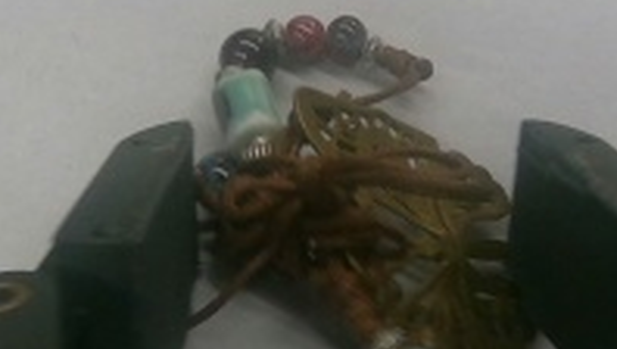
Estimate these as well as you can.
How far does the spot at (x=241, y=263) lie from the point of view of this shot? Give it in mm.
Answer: 98 millimeters from the camera.
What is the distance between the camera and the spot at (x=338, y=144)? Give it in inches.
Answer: 3.9 inches, roughly.
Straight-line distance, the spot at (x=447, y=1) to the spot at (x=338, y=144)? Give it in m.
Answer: I'd say 0.049 meters.
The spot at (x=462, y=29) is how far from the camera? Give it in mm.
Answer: Looks like 128 millimeters.
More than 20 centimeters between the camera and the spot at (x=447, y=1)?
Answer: nope
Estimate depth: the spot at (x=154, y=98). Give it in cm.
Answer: Somewhere near 12.1 centimeters.
